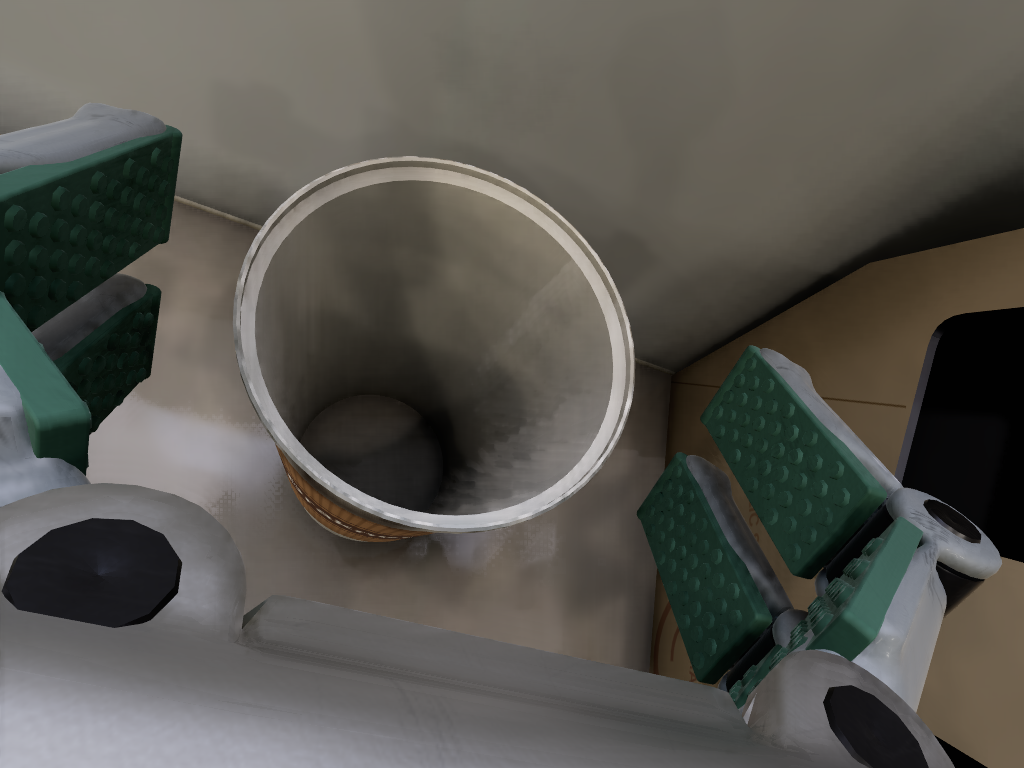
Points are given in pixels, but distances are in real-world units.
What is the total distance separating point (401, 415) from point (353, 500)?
140 millimetres

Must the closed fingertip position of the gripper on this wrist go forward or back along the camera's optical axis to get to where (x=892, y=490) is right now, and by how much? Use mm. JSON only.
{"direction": "back", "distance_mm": 31}

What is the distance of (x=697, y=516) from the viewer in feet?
0.42

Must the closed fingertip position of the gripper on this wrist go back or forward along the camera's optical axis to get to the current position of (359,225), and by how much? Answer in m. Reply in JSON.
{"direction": "forward", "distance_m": 0.025}

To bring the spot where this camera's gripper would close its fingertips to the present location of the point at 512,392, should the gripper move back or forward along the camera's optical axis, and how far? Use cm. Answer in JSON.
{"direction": "forward", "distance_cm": 6.7}

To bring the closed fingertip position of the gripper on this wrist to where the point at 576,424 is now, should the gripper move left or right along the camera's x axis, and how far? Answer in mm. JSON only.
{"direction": "right", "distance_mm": 28}

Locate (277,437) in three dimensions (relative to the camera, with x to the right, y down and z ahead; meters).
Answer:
(-0.042, 0.010, 0.112)

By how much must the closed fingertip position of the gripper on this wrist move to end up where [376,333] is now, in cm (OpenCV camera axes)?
(-3.3, -1.1, 7.9)

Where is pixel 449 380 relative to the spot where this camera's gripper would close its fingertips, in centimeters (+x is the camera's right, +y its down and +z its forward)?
(-1.1, 0.4, 9.6)

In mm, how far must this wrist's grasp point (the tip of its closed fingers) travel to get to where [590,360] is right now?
43

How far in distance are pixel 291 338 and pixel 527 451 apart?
7.2 centimetres

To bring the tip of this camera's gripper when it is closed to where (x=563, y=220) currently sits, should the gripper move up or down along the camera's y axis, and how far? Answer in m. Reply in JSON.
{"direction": "up", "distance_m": 0.035}

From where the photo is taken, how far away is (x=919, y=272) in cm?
18.7

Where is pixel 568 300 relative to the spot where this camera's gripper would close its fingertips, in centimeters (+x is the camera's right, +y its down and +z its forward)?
(2.7, -1.6, 3.4)

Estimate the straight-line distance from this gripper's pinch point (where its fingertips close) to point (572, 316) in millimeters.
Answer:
46

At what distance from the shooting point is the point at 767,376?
4.78 inches

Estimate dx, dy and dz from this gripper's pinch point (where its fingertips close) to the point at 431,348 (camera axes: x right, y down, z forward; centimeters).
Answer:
(-1.6, -0.7, 8.7)

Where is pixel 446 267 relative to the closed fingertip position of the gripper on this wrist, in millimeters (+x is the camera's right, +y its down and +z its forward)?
(-7, -28, 50)

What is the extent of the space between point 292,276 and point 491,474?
86 millimetres

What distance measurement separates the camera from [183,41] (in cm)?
18.6
